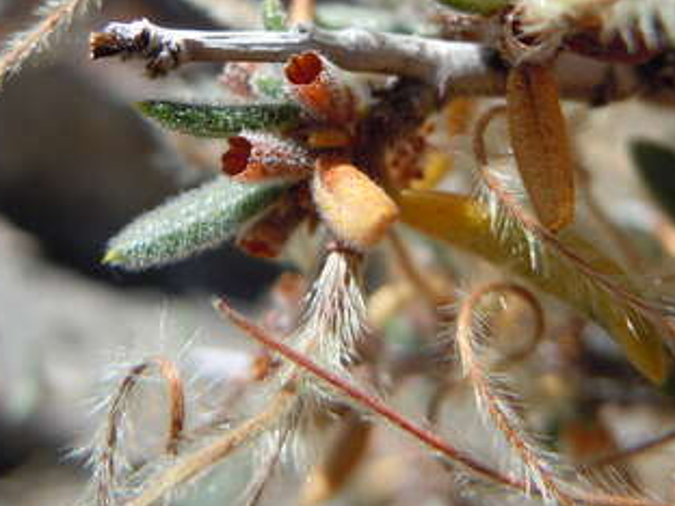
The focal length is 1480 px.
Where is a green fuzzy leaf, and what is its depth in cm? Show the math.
Pixel: (189, 223)
Endpoints: (104, 260), (286, 184)
Size in the image = √((286 − 104)² + (260 − 184)²) = 197 px
Real size ≈ 1.1 cm
Distance = focal length × real size / size in the image = 1480 × 1.1 / 197 = 8.3 cm
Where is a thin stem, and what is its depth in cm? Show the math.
Pixel: (360, 59)
Endpoints: (91, 37), (637, 81)
Size in the image = √((637 − 91)² + (81 − 37)²) = 548 px
Real size ≈ 2.9 cm
Distance = focal length × real size / size in the image = 1480 × 2.9 / 548 = 7.8 cm
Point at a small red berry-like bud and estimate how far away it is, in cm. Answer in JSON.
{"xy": [319, 89], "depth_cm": 7.7}
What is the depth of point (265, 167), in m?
0.078
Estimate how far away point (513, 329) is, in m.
0.103
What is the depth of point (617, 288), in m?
0.076
